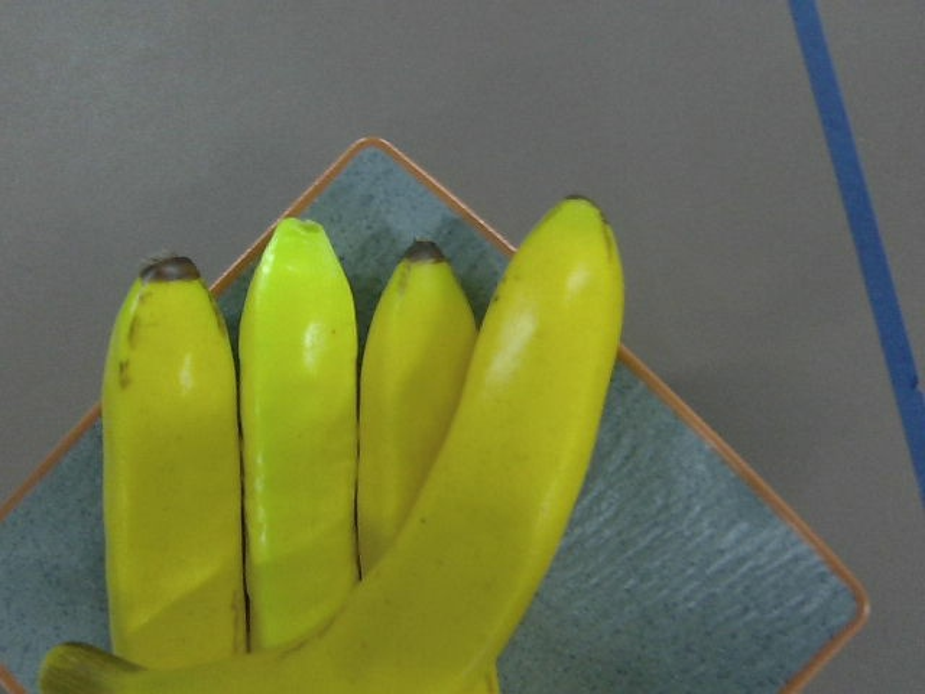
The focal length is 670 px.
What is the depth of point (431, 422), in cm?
18.9
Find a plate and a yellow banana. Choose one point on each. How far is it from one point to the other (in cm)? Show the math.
Plate: pixel (688, 581), depth ≈ 20.1 cm
Yellow banana: pixel (297, 343), depth ≈ 19.2 cm
Offset in the image plane ≈ 13.5 cm
Depth offset = 20.1 − 19.2 = 0.9 cm
Total distance = √(offset in the image plane² + depth offset²) = √(13.5² + 0.9²) = 13.5 cm
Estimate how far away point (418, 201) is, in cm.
21.1
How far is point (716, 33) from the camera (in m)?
0.270
